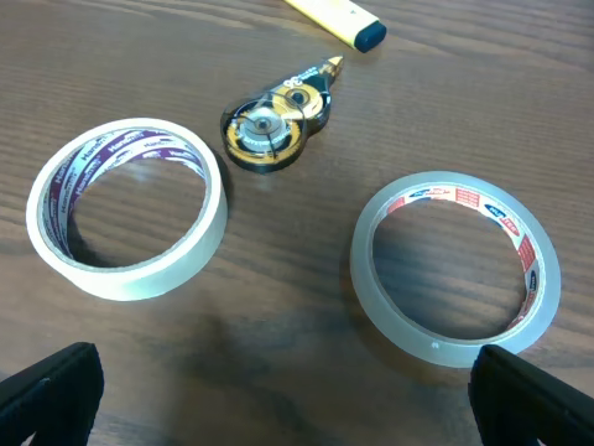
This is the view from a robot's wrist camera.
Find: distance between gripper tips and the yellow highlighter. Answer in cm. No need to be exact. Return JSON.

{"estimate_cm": 23}

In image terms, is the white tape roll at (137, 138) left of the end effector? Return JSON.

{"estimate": true}

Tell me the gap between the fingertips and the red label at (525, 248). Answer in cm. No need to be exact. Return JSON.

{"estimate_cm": 15}

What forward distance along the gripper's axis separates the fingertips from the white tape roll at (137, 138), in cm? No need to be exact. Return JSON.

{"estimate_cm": 14}

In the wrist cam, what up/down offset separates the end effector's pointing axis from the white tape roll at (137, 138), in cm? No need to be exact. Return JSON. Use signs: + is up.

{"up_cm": 2}

